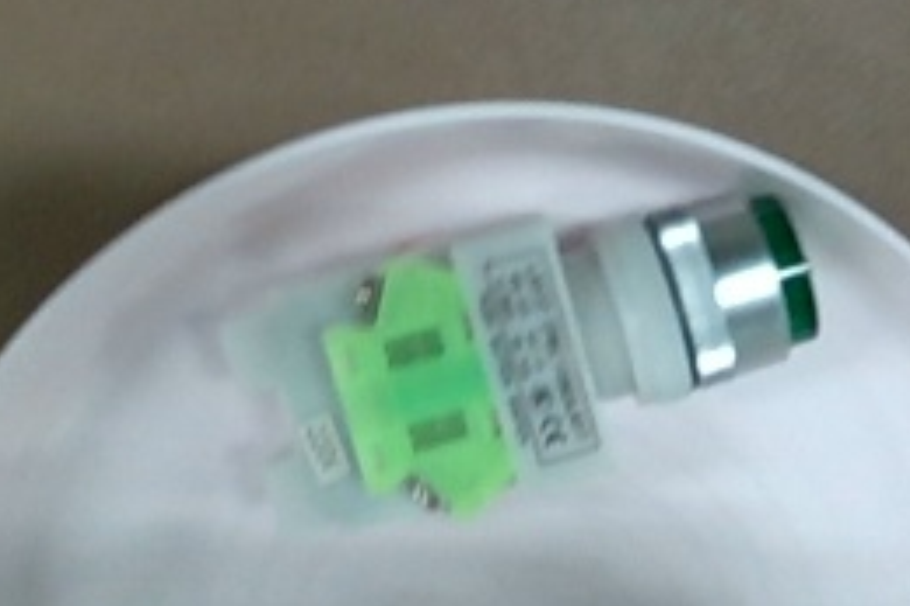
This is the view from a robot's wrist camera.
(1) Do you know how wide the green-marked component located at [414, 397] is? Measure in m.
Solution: about 0.020 m
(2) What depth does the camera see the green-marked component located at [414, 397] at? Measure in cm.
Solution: about 18.4 cm
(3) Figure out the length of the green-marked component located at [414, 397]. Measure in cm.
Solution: about 3.5 cm
